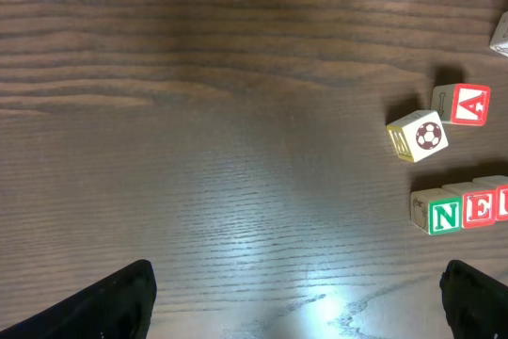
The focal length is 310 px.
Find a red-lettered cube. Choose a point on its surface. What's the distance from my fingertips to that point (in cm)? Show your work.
Where the fingertips would meet: at (292, 278), depth: about 9.5 cm
Red-lettered cube: at (459, 99), depth: about 23.0 cm
Forward = object depth - fingertip depth = 23.0 - 9.5 = 13.5 cm
Right of the fingertips: about 12.5 cm
Down from the fingertips: about -8.7 cm
Distance = sqrt(forward^2 + right^2 + down^2) = sqrt(13.5^2 + 12.5^2 + (-8.7)^2) = 20.4 cm
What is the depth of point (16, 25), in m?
0.212
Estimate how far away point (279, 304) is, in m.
0.274
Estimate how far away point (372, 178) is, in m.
0.264
